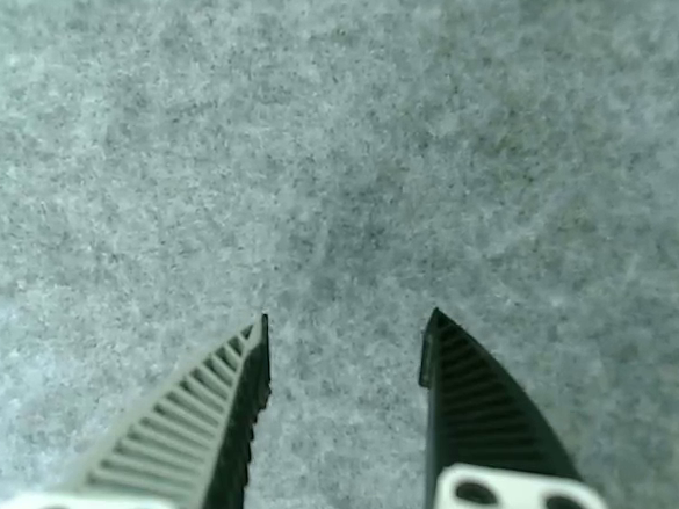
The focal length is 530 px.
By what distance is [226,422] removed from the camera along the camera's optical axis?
0.087 metres

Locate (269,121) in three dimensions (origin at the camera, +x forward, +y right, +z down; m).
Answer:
(0.125, -0.017, -0.032)

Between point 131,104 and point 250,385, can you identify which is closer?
point 250,385

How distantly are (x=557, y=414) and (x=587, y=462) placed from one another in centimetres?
1.7

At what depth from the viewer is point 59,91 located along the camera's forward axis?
121mm

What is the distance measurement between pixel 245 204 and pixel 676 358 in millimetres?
117

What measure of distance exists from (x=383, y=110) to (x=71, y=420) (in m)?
0.113

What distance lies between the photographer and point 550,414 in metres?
0.142

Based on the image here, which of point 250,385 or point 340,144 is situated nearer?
point 250,385

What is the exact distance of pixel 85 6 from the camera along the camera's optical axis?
0.118 m

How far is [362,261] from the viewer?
0.132 meters

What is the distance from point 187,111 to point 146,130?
1.1 centimetres

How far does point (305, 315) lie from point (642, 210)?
0.284ft

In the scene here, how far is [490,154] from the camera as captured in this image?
129 mm

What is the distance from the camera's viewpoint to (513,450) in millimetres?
83

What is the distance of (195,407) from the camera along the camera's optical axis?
0.298 ft

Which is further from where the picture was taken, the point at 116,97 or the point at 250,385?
the point at 116,97

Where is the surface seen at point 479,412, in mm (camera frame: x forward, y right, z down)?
(92, 24, 27)

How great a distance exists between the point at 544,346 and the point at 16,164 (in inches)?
5.43

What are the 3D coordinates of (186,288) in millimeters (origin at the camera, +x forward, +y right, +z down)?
(132, -39, 9)

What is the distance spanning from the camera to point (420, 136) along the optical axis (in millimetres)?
128
